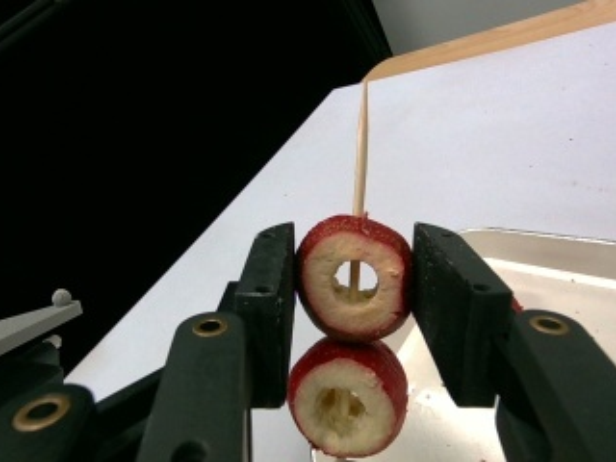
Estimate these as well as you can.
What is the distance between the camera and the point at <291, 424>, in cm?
Approx. 23.2 cm.

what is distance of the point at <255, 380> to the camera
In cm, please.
Approx. 7.4 cm.

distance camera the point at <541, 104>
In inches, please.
Approx. 11.6 in.

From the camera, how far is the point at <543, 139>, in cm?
Approx. 26.8 cm.

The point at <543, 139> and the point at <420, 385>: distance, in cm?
Approx. 18.1 cm.

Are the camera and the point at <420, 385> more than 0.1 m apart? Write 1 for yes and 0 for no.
1

